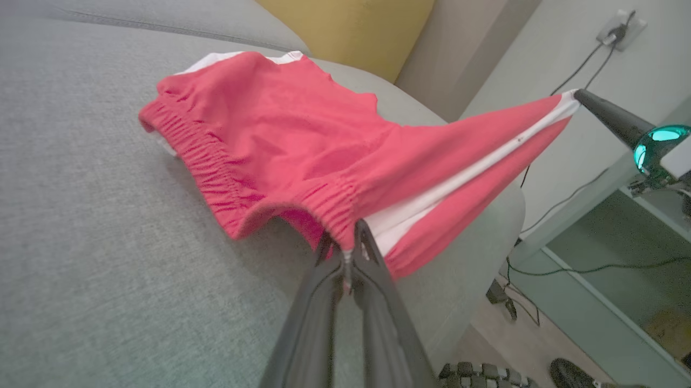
Euclidean distance the point at column 123, row 46 to the gathered elastic waistband near column 204, row 162 (millimeters) ... 214
distant one of the point at column 432, row 210, the point at column 123, row 46 ... point at column 123, row 46
distance from camera to the gathered elastic waistband near column 204, row 162 (millimeters) ... 142
straight-line distance the point at column 248, row 319 to the point at column 191, row 223 (millimeters) ... 62
distance camera to the point at column 191, row 223 (millimeters) ... 145
the point at column 587, row 34 depth value (millimeters) ... 798
